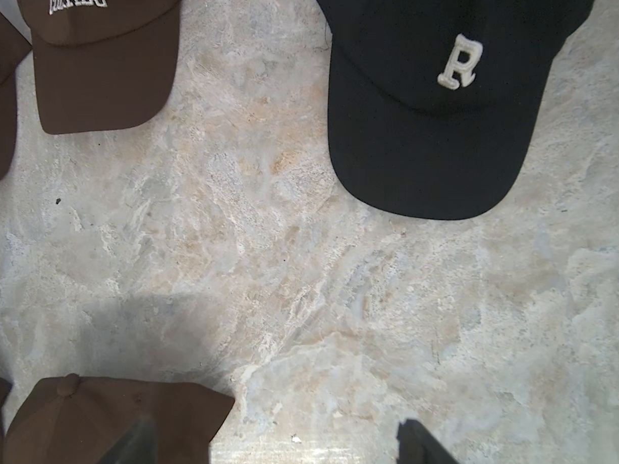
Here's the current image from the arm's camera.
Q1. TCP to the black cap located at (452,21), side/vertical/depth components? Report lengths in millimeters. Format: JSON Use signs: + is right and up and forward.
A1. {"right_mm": 115, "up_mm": 112, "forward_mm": 209}

